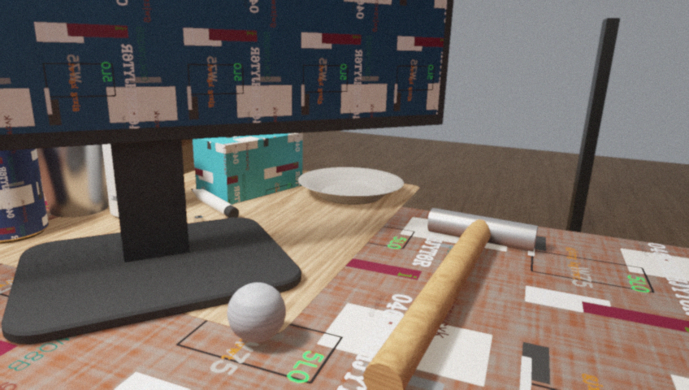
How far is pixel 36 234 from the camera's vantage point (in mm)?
498

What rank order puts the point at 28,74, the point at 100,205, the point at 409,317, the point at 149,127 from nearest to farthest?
the point at 409,317, the point at 28,74, the point at 149,127, the point at 100,205

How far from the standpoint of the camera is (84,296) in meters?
0.369

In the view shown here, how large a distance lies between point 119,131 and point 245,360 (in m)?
0.206

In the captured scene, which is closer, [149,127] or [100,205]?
[149,127]

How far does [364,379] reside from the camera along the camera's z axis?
286 mm

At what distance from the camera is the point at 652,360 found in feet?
1.085

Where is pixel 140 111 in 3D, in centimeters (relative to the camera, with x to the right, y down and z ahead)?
(-16.2, -6.6, 38.9)

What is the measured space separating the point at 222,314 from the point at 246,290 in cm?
5.7

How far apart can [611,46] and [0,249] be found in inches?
91.72

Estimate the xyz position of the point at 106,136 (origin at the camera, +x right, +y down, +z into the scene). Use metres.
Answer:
(-0.186, -0.046, 0.384)

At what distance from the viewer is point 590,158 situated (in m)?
2.270

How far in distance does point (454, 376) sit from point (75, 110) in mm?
331

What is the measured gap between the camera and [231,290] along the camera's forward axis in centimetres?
38.5

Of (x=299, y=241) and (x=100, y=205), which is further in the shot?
(x=100, y=205)

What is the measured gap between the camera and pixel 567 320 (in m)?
0.376

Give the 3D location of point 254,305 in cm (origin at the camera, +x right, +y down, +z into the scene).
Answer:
(-5.8, 7.2, 31.8)

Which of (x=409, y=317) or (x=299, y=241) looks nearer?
(x=409, y=317)

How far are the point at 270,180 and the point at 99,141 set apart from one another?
0.289 m

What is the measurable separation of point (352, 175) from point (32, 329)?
1.521 feet

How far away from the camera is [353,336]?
1.139 feet

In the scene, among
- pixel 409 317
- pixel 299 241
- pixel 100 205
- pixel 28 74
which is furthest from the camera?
pixel 100 205

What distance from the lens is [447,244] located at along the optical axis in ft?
1.687
